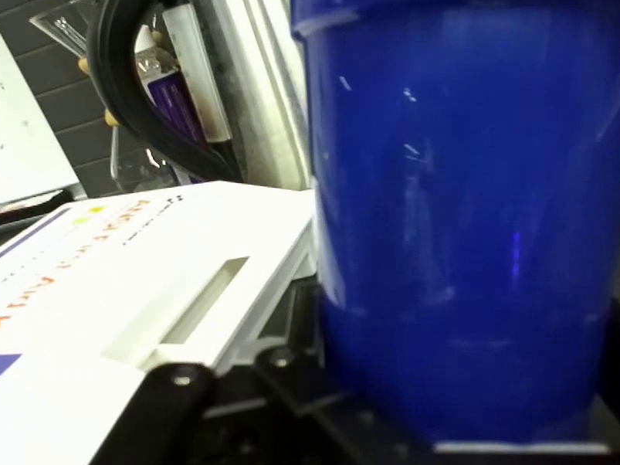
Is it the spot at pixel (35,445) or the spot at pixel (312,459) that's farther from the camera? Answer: The spot at pixel (35,445).
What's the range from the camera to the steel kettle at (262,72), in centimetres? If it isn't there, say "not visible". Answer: 44.3 cm.
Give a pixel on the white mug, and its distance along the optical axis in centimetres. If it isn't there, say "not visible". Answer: not visible
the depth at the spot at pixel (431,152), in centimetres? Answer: 10.1 cm.
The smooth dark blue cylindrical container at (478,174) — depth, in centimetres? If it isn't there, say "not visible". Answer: 10.0 cm.
